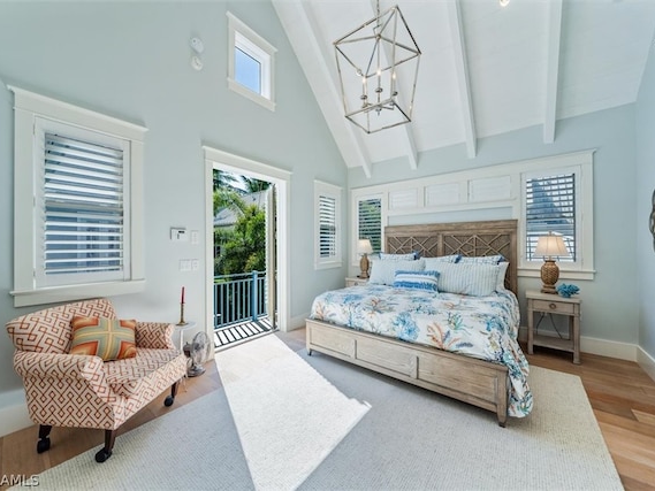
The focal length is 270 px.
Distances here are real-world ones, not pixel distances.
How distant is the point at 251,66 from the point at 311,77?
3.56 feet

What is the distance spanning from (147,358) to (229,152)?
2473 millimetres

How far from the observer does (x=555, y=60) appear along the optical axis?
314 centimetres

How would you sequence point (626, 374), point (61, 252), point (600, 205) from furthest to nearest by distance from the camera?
point (600, 205) → point (626, 374) → point (61, 252)

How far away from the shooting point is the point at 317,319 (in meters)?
3.36

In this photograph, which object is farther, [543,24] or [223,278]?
[223,278]

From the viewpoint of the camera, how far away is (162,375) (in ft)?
6.82

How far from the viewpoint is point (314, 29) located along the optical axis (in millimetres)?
3890

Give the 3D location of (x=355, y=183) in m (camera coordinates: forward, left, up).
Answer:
(5.57, -0.56, 1.27)

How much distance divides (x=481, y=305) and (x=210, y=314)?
10.1 ft

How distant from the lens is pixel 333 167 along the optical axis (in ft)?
17.3

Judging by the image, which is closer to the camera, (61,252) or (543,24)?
(61,252)

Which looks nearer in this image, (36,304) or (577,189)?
(36,304)

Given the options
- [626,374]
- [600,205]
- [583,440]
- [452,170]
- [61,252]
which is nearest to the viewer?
[583,440]

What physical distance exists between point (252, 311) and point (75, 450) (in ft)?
10.6

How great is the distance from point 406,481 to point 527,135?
4395mm

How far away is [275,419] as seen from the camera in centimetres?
217

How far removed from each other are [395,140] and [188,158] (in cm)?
340

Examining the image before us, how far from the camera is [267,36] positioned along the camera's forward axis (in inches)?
157

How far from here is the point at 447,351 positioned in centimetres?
235

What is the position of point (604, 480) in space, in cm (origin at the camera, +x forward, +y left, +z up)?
(159, -160, -136)

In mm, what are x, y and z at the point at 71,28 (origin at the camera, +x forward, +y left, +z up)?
(2266, 2140, 1820)

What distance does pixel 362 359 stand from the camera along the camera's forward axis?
114 inches
